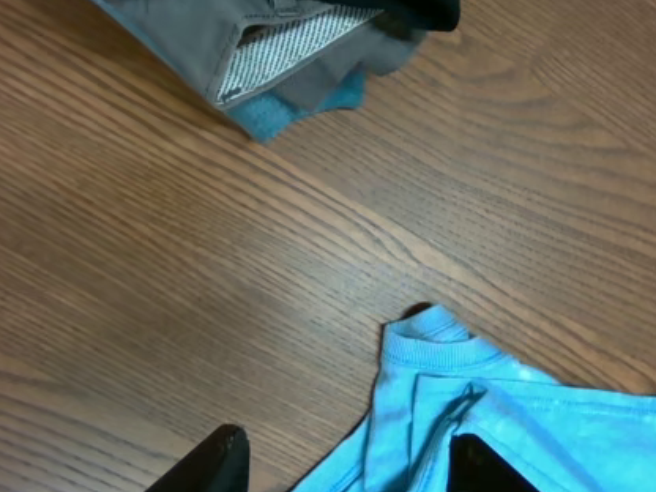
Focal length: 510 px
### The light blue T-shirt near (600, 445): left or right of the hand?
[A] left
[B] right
B

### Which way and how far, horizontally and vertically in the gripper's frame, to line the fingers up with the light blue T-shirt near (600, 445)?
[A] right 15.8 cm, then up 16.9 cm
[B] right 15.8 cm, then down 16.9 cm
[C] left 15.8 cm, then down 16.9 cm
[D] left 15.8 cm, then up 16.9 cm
B

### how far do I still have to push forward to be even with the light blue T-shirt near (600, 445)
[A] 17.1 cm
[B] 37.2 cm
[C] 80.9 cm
A

